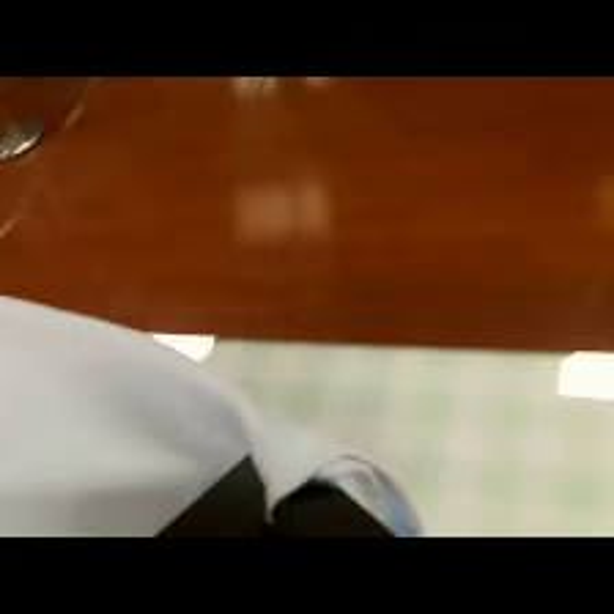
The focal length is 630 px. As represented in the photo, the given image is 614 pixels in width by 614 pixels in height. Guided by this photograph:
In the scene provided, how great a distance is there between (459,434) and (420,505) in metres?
0.091

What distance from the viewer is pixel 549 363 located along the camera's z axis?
2.289 ft

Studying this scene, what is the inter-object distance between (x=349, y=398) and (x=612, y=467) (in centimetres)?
27.8

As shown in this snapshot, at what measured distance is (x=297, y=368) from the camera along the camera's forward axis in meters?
0.782

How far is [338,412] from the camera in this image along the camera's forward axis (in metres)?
0.738

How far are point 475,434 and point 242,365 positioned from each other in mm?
294

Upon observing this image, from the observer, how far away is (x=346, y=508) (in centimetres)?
14.5

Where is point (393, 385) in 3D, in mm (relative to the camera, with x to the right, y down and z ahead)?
(149, 52, 737)

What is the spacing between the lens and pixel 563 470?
0.641 m

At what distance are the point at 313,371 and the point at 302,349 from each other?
3.6 cm

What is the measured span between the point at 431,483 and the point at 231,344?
1.020 feet

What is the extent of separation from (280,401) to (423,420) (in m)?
0.170

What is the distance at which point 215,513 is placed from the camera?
0.464 ft

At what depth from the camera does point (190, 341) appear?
85.3 cm

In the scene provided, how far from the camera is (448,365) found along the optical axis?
729 mm

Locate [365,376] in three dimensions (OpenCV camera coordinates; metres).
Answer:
(0.119, 0.043, 0.751)

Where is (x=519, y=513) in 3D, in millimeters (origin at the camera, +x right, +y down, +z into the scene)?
(254, 174, 633)

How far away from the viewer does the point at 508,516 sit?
0.634 metres
